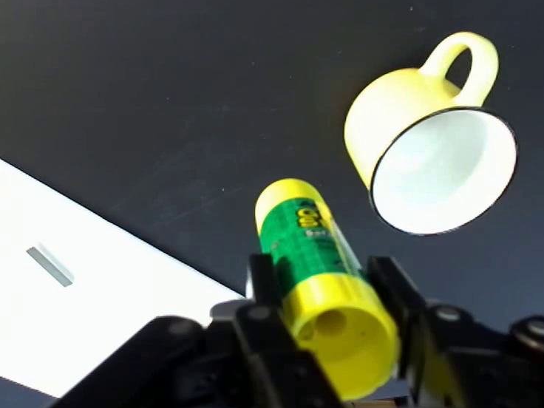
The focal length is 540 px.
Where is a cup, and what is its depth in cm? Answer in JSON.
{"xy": [432, 147], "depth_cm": 41.8}
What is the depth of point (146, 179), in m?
0.431
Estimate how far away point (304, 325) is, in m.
0.151
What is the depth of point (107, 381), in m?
0.101
